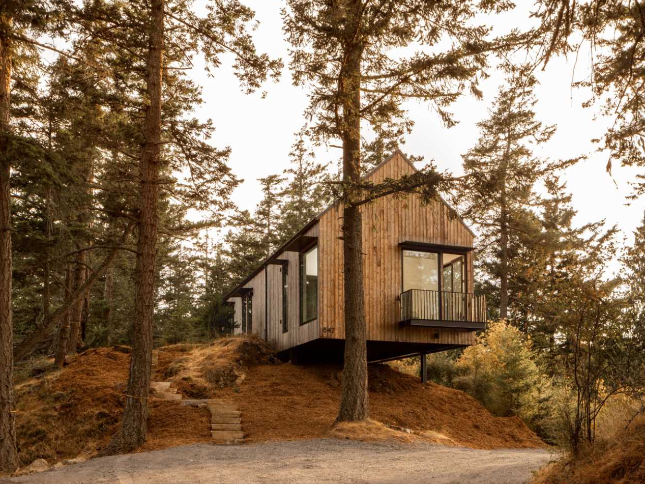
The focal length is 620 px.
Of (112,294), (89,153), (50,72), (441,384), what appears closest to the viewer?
(50,72)

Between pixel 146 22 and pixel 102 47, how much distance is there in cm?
117

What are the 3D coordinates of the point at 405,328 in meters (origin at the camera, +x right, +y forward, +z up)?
(2.30, 17.27, -2.38)

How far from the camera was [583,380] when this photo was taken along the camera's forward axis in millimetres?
5200

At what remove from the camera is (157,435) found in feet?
39.8

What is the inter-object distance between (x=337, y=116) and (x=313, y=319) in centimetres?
691

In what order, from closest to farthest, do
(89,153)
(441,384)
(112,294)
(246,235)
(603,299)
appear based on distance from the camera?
(603,299) → (89,153) → (441,384) → (112,294) → (246,235)

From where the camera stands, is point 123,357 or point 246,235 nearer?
point 123,357

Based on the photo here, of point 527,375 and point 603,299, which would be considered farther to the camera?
point 527,375

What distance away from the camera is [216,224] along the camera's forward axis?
47.7ft

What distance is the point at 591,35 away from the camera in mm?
6461

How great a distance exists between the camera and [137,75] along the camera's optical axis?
13.8 m

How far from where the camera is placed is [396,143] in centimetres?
1431

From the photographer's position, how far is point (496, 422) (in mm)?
15267

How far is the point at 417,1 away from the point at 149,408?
987cm

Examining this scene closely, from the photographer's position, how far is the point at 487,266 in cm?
3158

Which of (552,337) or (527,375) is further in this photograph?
(527,375)

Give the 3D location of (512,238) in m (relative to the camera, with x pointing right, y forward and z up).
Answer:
(9.37, 30.47, 0.15)

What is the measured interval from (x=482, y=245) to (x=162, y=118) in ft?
66.1

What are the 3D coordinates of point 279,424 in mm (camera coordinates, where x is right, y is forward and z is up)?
(-883, 12962, -3772)

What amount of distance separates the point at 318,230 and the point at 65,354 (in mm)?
8953

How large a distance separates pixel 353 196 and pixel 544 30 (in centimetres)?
609

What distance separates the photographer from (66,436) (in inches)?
507
